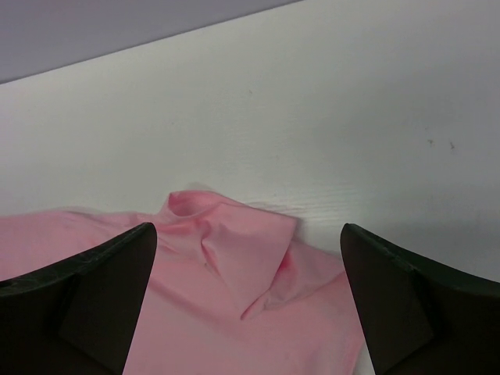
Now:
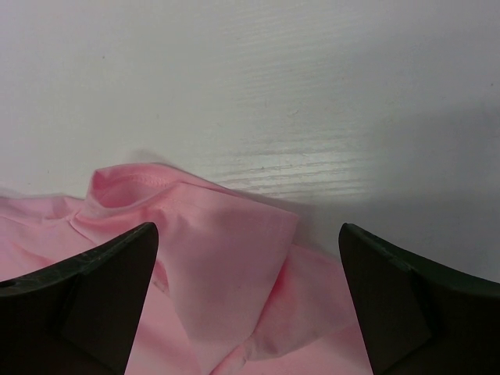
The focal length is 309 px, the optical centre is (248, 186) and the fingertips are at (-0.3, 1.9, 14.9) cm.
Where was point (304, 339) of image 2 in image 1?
[300, 292]
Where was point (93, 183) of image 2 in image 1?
[168, 200]
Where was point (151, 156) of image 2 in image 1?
[203, 186]
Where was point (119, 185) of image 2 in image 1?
[183, 203]
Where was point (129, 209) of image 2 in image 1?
[186, 220]
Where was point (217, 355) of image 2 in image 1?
[248, 302]
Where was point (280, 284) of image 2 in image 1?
[285, 261]
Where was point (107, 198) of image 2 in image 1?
[177, 210]
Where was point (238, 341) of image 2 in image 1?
[260, 293]
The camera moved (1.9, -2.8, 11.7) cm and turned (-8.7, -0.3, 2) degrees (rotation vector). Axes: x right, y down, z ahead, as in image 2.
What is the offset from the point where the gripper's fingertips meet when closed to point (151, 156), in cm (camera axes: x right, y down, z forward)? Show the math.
In image 1: (203, 186)
Lens distortion: small
Without the rotation = (203, 186) rotated by (8.7, 0.3, -2) degrees = (203, 140)
Shift in x = 203 − 151 = 52 px
Pixels from centre = 203 − 248 = -45 px
Depth = (focal length × move right − pixels from centre × move ahead) ÷ shift = (309 × 1.9 − (-45) × 11.7) ÷ 52 = (587.1 − (-526.5)) ÷ 52 = 1113.6 ÷ 52 = 21.4 cm
Right of the camera = (x − centre x) × depth ÷ focal length = (151 − 248) × 21.4 ÷ 309 = -6.7 cm
Down from the camera = (y − centre y) × depth ÷ focal length = (156 − 186) × 21.4 ÷ 309 = -2.1 cm
From the fingertips = (right, down, depth) − fingertips = (-6.7, -2.1, 21.4) − (-0.3, 1.9, 14.9) = (-6.4, -4.0, 6.5) cm
Would closing now pinch that exact spot? no
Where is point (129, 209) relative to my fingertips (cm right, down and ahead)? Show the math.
In image 1: (186, 220)
Lens distortion: small
Without the rotation = (186, 220) rotated by (8.7, 0.3, -2) degrees = (188, 175)
Shift in x = 188 − 129 = 59 px
Pixels from centre = 188 − 248 = -60 px
Depth = (focal length × move right − pixels from centre × move ahead) ÷ shift = (309 × 1.9 − (-60) × 11.7) ÷ 59 = (587.1 − (-702)) ÷ 59 = 1289.1 ÷ 59 = 21.8 cm
Right of the camera = (x − centre x) × depth ÷ focal length = (129 − 248) × 21.8 ÷ 309 = -8.4 cm
Down from the camera = (y − centre y) × depth ÷ focal length = (209 − 186) × 21.8 ÷ 309 = 1.6 cm
From the fingertips = (right, down, depth) − fingertips = (-8.4, 1.6, 21.8) − (-0.3, 1.9, 14.9) = (-8.1, -0.3, 6.9) cm
Would closing now pinch that exact spot? no
